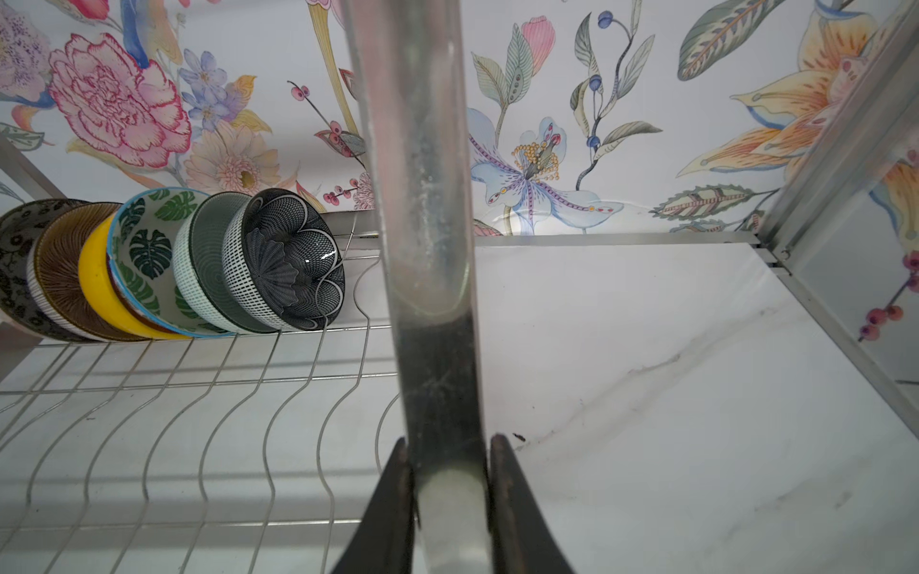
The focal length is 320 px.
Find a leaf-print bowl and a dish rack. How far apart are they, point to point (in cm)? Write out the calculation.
Leaf-print bowl: at (148, 222), depth ~ 24.2 cm
Dish rack: at (177, 451), depth ~ 24.3 cm
Difference across the image ~ 16.3 cm
Depth difference = 24.3 - 24.2 = 0.1 cm
Straight-line distance = sqrt(difference across the image**2 + depth difference**2) = sqrt(16.3**2 + 0.1**2) = 16.3 cm
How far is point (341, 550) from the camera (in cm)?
19.6
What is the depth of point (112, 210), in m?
0.263
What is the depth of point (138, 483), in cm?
23.1
